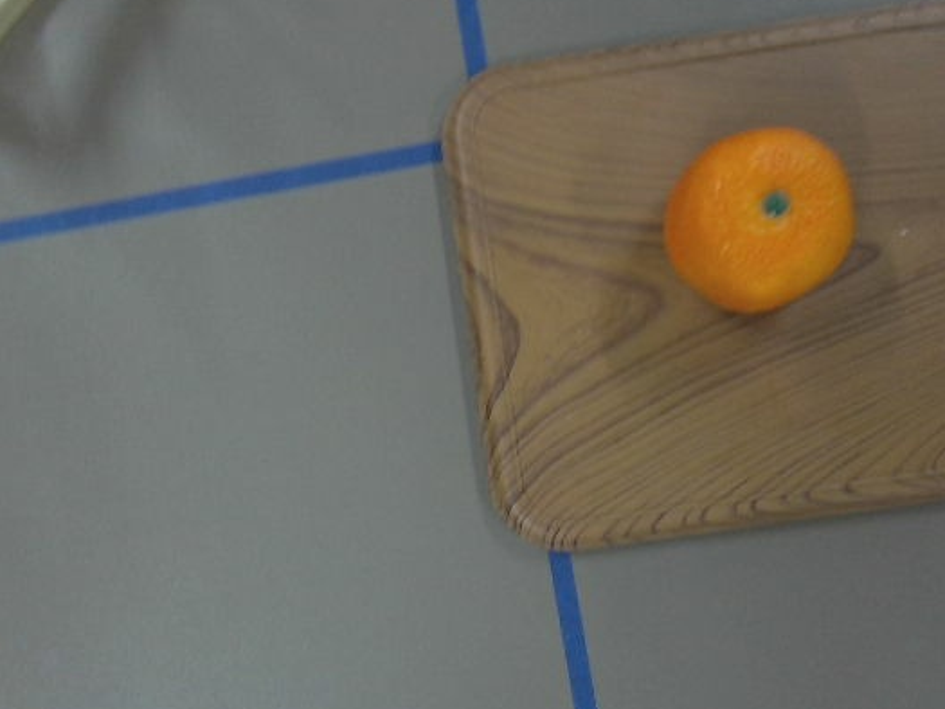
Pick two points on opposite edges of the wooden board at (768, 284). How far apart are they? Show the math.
Actual size ≈ 21.7 cm
Edges: (734, 34), (801, 517)
Apparent size = sqrt((801 - 734)^2 + (517 - 34)^2) = 488 px
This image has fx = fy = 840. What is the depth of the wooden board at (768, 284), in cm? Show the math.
Depth = focal length * actual size / apparent size = 840 * 21.7 / 488 = 37.4 cm
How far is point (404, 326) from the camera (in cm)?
38.7
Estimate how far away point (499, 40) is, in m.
0.391
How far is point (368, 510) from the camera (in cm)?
38.4
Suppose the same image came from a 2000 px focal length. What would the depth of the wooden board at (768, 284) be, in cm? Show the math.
Depth = focal length * actual size / apparent size = 2000 * 21.7 / 488 = 88.9 cm
